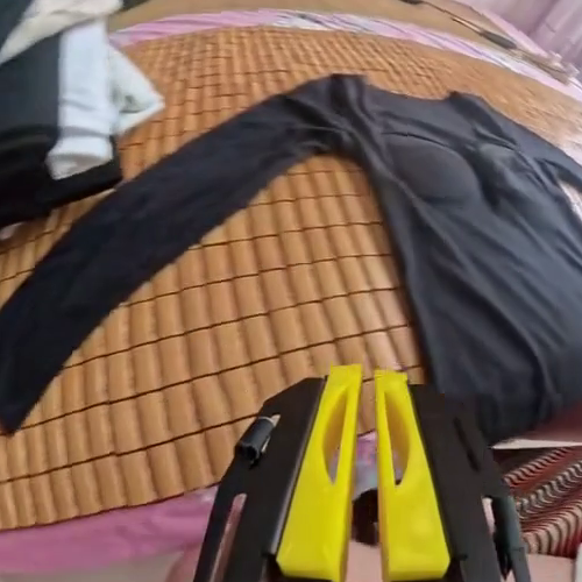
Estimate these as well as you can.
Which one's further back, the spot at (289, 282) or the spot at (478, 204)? the spot at (478, 204)
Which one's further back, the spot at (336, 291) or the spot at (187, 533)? the spot at (336, 291)
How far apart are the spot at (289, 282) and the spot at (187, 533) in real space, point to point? approximately 24.5 cm
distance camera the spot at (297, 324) approximately 29.7 cm
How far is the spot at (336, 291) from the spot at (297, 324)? approximately 5.1 cm
